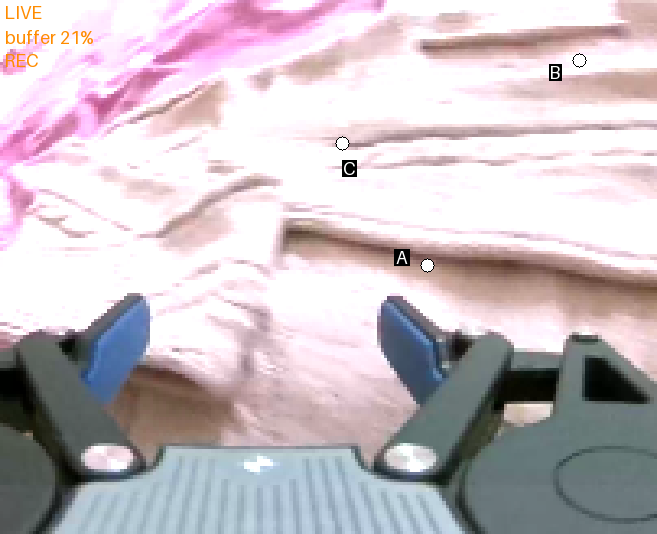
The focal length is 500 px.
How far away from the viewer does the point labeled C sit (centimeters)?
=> roughly 26.3 centimetres
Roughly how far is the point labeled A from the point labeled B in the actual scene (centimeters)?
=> roughly 14.5 centimetres
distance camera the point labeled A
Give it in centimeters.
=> roughly 21.1 centimetres
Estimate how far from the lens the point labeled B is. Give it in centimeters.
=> roughly 23.7 centimetres
